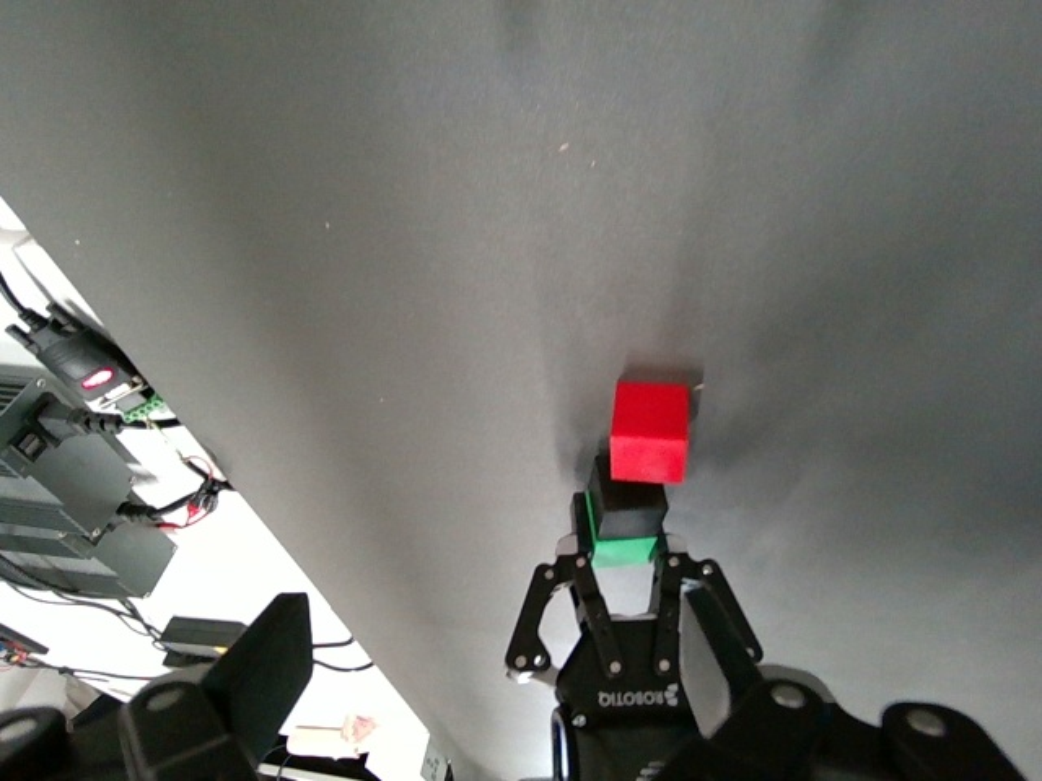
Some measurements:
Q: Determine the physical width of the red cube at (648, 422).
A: approx. 3.4 centimeters
